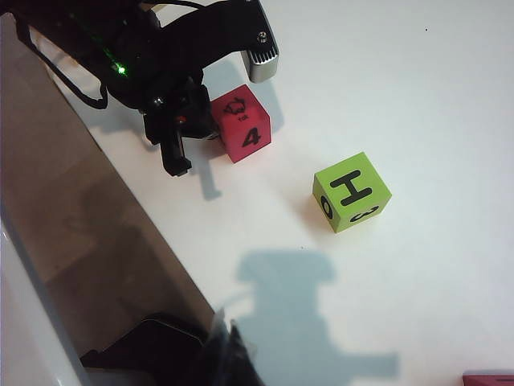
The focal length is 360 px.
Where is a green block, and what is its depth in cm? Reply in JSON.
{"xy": [350, 192], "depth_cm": 33.1}
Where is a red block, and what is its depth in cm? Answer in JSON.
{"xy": [242, 118], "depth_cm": 36.7}
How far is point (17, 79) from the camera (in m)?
1.50
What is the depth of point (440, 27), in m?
0.45
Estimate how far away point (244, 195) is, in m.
0.39
